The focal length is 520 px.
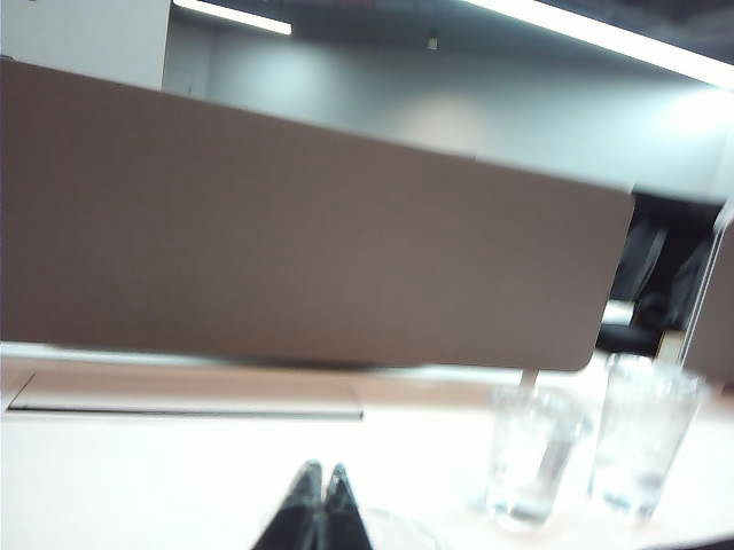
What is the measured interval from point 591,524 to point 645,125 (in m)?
4.005

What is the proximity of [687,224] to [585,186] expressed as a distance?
4.503 feet

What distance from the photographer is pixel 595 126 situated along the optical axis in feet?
12.576

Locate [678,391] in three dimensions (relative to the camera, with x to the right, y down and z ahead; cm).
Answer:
(28.5, 10.9, 49.5)

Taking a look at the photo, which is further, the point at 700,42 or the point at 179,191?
the point at 700,42

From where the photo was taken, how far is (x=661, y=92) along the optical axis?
3.791 metres

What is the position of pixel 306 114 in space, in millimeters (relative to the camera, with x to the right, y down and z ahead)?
(-504, -1170, 3752)

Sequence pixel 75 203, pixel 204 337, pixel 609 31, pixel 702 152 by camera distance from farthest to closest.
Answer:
pixel 702 152
pixel 609 31
pixel 204 337
pixel 75 203

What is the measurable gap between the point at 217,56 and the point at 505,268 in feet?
11.541

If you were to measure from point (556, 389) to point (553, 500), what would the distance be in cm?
39.7

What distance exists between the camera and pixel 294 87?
371.0 centimetres

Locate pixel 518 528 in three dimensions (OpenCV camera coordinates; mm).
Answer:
(129, 229, 475)

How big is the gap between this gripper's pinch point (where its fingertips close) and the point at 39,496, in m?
0.436

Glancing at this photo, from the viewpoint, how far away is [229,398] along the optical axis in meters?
0.635

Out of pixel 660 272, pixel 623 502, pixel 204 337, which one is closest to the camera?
pixel 623 502

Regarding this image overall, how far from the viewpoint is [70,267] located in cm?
62.3

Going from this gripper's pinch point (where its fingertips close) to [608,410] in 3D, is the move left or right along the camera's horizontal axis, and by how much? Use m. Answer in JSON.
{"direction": "right", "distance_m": 0.242}

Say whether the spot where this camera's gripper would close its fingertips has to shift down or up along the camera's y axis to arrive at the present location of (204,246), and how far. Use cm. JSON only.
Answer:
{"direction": "up", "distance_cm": 7.5}

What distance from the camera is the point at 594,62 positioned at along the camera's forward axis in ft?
12.257

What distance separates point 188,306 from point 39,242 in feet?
0.591

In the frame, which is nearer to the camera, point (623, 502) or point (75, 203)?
point (623, 502)

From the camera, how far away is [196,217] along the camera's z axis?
641 mm

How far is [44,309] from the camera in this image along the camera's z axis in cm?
63.1

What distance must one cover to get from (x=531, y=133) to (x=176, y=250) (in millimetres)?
3619

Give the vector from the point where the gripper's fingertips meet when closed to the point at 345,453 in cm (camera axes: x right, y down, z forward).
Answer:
(-2.4, 15.0, 45.7)

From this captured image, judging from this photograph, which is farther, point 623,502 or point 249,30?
point 249,30

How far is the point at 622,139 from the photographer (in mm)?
3856
